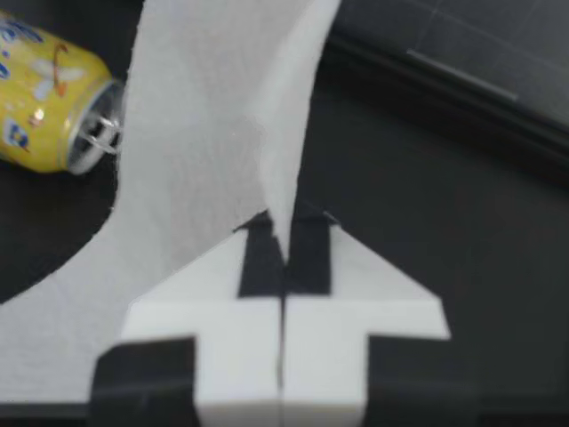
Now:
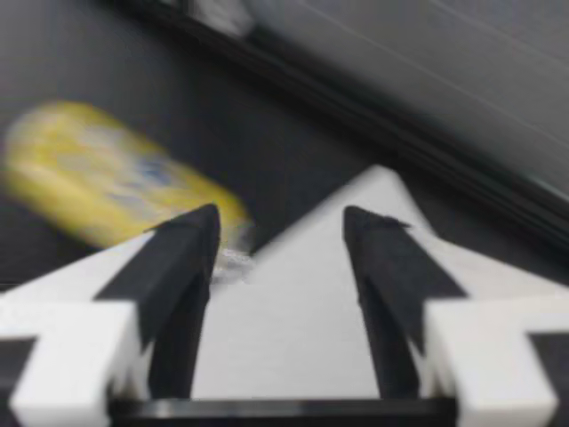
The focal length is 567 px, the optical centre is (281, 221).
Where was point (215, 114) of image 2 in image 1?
[99, 18]
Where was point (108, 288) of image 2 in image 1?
on the gripper
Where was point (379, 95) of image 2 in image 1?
out of view
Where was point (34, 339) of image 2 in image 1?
on the gripper
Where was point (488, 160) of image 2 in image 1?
[377, 51]
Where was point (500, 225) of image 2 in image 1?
[395, 106]
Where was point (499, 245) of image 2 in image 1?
[397, 124]
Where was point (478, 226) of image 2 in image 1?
[376, 108]
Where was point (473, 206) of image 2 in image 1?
[368, 91]
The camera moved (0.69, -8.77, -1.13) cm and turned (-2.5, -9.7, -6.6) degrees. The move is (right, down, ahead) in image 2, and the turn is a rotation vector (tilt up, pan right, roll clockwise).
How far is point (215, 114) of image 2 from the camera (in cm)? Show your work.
In image 1: (99, 18)
Lens distortion: small
Without the rotation = (99, 18) rotated by (2.5, 9.7, 6.6) degrees = (223, -17)
Shift in y = -17 − 114 = -131 px
Pixels from centre = -17 − 221 = -238 px
Depth = (focal length × move down − pixels from centre × move ahead) / shift = (567 × (-8.77) − (-238) × (-1.13)) / (-131) = (-4972.59 − 268.94) / (-131) = -5241.53 / (-131) = 40.0 cm
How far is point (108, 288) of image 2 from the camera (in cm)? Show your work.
In image 1: it moves with the camera, so can't triangulate
Depth ≈ 7.2 cm
